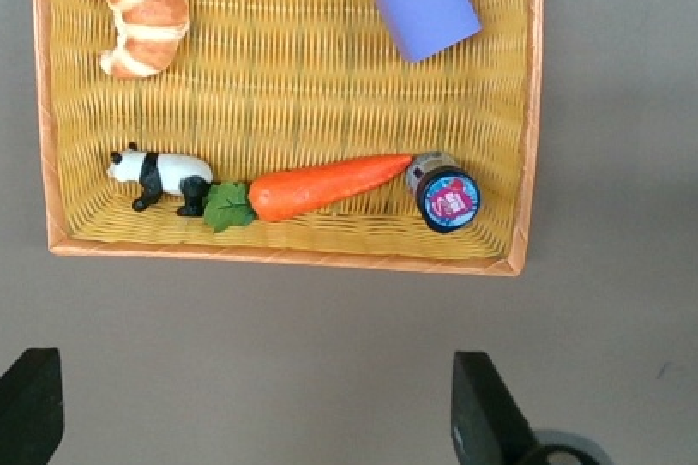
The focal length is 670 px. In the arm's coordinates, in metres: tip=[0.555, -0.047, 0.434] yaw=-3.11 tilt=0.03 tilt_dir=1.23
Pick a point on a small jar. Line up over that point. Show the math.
Small jar: at (446, 196)
Spot straight below the gripper: (293, 153)
Gap right in the picture ≈ 0.118 m
Gap up in the picture ≈ -0.024 m
Picture right, in the arm's axes = (cos(yaw), sin(yaw)) = (cos(-3.11), sin(-3.11)) = (-1.000, -0.032)
Picture up, in the arm's axes = (-sin(yaw), cos(yaw)) = (0.032, -1.000)
Move = gap right · picture right + gap up · picture up = 0.118 · (-1.000, -0.032) + (-0.024) · (0.032, -1.000) = (-0.119, 0.020) m
Target = tip + move = (0.555, -0.047) + (-0.119, 0.020) = (0.436, -0.027) m
Distance to move = √((-0.119)² + 0.020²) = 0.121 m
Lined up before moving (within 0.02 m)? 0.121 ≥ 0.02, so no
